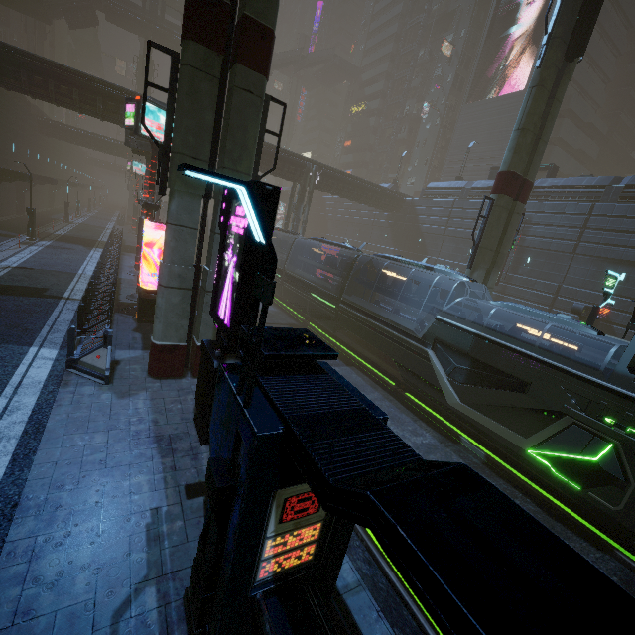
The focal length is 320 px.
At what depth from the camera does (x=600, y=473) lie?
8.59m

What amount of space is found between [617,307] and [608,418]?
18521 mm

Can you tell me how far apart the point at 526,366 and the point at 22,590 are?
12.1m

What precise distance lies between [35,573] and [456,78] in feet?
215

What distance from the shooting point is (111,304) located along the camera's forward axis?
41.2ft

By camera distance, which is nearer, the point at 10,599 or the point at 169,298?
the point at 10,599

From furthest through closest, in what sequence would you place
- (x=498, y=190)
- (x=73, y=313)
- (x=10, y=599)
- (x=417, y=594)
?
(x=498, y=190), (x=73, y=313), (x=10, y=599), (x=417, y=594)

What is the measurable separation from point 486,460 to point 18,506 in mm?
12986

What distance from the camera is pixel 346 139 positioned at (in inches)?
2611

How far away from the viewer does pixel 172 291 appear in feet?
30.4

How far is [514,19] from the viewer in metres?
47.9

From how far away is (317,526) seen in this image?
4230 millimetres

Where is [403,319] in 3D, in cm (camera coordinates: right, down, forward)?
(396, 11, 1466)

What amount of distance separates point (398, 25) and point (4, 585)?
7714 centimetres

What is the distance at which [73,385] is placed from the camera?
8711 mm

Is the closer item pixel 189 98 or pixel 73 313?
pixel 189 98

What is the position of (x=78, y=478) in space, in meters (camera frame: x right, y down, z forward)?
(-4.53, 3.06, 6.03)

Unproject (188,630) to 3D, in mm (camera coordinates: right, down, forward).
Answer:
(-1709, 4132, 4191)

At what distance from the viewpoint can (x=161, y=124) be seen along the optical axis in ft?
48.5

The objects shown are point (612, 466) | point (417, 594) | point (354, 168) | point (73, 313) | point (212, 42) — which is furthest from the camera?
point (354, 168)

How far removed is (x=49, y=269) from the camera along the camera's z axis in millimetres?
18703

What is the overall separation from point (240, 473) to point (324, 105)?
93.1 m
